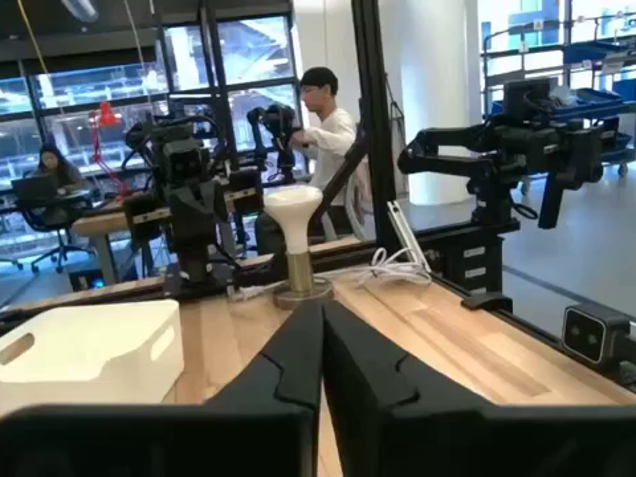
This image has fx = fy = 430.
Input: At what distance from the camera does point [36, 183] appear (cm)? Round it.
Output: 354 cm, roughly.
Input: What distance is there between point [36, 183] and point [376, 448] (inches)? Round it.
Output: Around 169 in.
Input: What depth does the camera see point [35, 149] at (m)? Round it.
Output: That's 3.99 m.
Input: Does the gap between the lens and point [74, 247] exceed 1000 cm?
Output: No
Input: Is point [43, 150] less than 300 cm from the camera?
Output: No
